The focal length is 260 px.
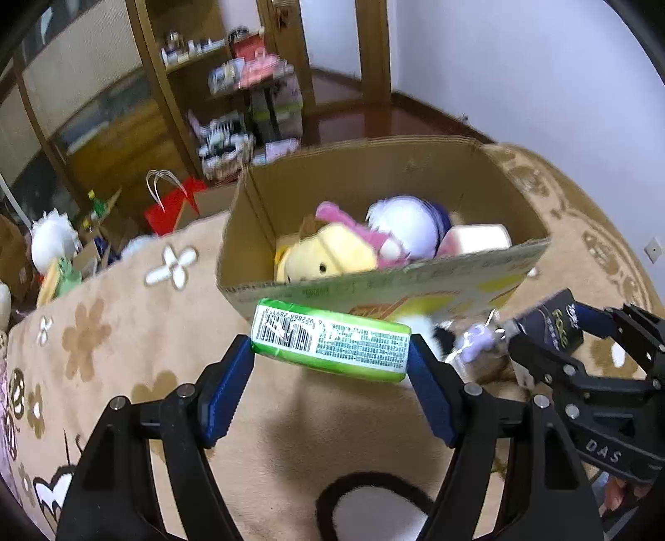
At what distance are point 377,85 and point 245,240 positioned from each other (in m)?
2.05

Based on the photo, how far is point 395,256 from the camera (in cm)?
20.6

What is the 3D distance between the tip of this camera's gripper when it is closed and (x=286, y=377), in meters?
0.11

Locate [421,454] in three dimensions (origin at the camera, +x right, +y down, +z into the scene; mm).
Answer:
(76, 150, 162)

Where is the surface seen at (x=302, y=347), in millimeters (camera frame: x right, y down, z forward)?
(-11, 33, 108)

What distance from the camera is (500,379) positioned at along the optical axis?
18.2cm

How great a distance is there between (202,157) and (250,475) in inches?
48.21

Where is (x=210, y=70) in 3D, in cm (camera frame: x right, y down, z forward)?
(-59.0, -100.1, 87.8)

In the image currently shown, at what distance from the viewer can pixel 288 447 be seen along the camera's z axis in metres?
0.18

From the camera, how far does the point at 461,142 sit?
0.21 meters

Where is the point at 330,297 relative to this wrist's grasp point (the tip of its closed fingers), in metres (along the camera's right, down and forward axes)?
(0.001, -0.019, 0.026)

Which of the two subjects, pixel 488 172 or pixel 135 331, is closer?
pixel 488 172

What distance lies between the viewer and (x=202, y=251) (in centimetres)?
32.4

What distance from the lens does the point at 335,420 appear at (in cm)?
19.0

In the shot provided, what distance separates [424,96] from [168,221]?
1.79m

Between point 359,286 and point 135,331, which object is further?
point 135,331

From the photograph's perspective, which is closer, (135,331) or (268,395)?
(268,395)

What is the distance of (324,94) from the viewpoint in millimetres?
1583

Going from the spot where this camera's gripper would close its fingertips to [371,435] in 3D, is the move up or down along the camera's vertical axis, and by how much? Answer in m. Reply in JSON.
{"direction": "down", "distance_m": 0.100}

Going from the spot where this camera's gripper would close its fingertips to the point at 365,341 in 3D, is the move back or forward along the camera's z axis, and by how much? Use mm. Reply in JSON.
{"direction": "back", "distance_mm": 23}

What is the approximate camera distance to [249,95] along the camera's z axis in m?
1.11

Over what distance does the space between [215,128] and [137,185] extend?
518mm

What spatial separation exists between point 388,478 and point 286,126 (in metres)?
1.53

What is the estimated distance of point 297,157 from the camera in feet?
0.73

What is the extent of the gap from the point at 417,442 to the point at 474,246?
164mm

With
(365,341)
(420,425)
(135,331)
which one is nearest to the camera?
(365,341)

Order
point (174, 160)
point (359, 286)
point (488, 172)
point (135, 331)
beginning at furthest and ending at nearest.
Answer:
point (174, 160) > point (135, 331) > point (488, 172) > point (359, 286)
